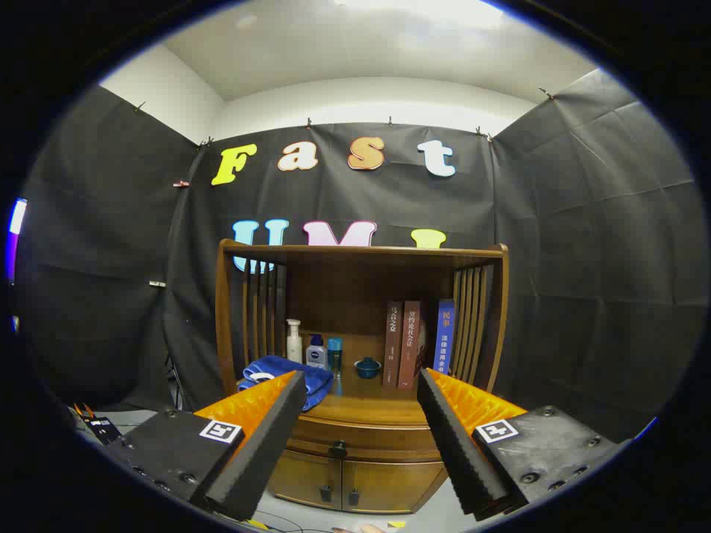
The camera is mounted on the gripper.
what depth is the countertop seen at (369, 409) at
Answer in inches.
16.9
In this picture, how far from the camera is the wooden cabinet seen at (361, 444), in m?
0.345
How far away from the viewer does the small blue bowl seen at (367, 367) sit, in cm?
60.3
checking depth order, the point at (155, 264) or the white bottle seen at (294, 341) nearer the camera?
white bottle seen at (294, 341)
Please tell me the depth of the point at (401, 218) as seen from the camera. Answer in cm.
106.4
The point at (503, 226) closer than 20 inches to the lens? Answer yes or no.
No.
